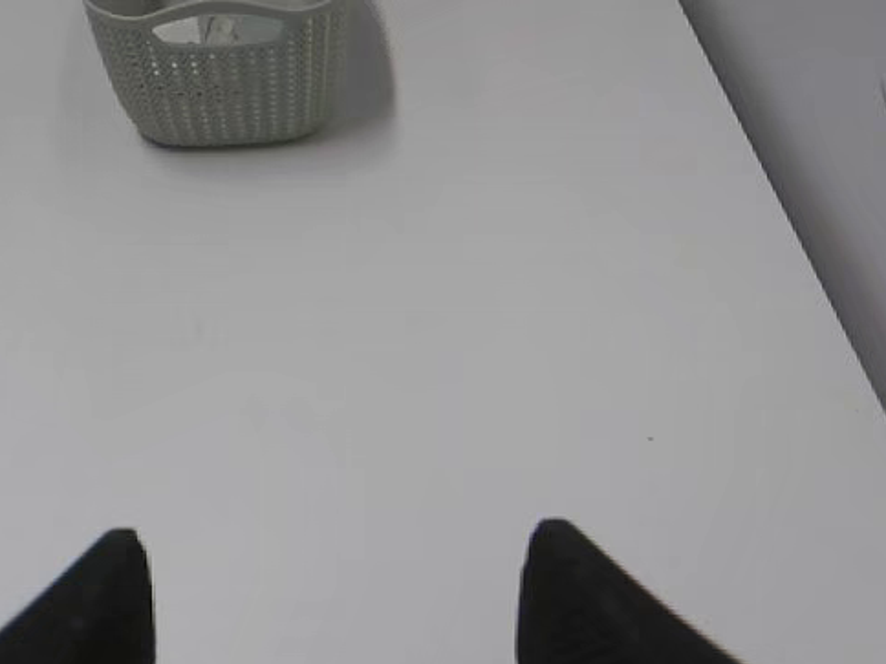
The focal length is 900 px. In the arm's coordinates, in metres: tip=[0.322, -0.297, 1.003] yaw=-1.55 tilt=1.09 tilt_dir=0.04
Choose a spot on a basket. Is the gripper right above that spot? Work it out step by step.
Basket: at (227, 70)
Spot straight below the gripper: below the image
Error right in the image ≈ -0.060 m
Error up in the image ≈ 0.390 m
Image right, in the arm's axes = (cos(yaw), sin(yaw)) = (cos(-1.55), sin(-1.55)) = (0.021, -1.000)
Image up, in the arm's axes = (-sin(yaw), cos(yaw)) = (1.000, 0.021)
Move = error right * image right + error up * image up = -0.060 * (0.021, -1.000) + 0.390 * (1.000, 0.021) = (0.389, 0.068) m
Goal = tip + move = (0.322, -0.297) + (0.389, 0.068) = (0.711, -0.229) m
Distance to move = sqrt(0.389^2 + 0.068^2) = 0.395 m
Lined up (within 0.02 m)? 0.395 >= 0.02, so no
